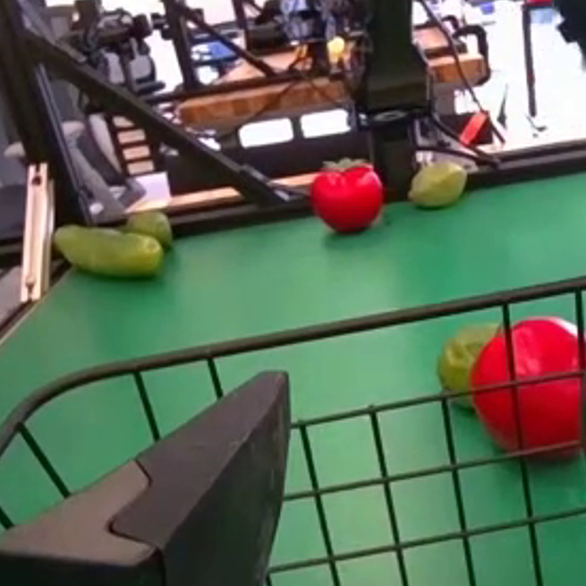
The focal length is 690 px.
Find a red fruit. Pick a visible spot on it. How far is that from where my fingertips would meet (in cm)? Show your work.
Where the fingertips would meet: pixel (455, 415), depth: about 10.9 cm
Red fruit: pixel (345, 190), depth: about 65.2 cm
Ahead = object depth - fingertip depth = 65.2 - 10.9 = 54.3 cm
Right of the fingertips: about -5.1 cm
Down from the fingertips: about -11.9 cm
Total distance = sqrt(ahead^2 + right^2 + down^2) = sqrt(54.3^2 + (-5.1)^2 + (-11.9)^2) = 55.8 cm
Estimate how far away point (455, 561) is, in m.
0.288
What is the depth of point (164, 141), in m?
0.721
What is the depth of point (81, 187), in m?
0.735
